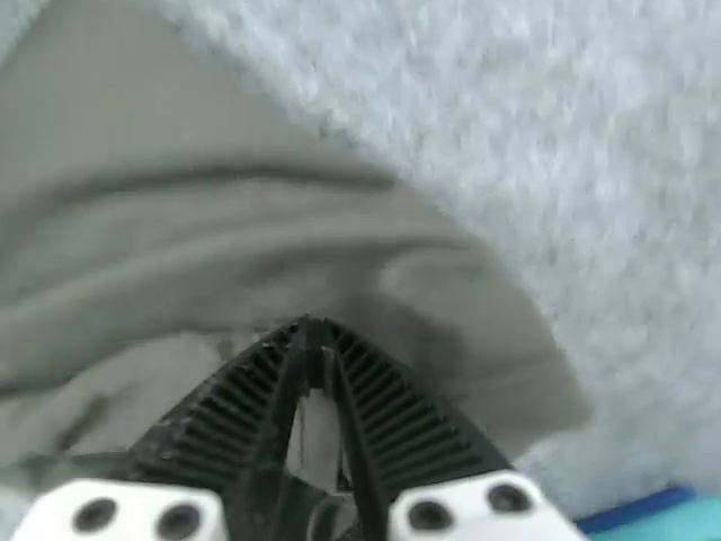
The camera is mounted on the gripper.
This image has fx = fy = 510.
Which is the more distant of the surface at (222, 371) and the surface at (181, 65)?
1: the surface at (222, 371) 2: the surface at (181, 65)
2

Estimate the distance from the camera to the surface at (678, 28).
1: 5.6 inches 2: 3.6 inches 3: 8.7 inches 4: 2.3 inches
1

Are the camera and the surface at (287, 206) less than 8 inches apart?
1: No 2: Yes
2

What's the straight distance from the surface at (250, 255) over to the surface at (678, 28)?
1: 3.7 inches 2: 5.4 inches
2

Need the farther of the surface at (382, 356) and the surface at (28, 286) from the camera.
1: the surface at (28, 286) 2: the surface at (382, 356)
1

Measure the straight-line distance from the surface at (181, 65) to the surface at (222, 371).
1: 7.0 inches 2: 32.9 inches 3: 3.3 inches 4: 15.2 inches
3

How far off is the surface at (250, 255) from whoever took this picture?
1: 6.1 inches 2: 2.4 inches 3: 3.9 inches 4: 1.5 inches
1

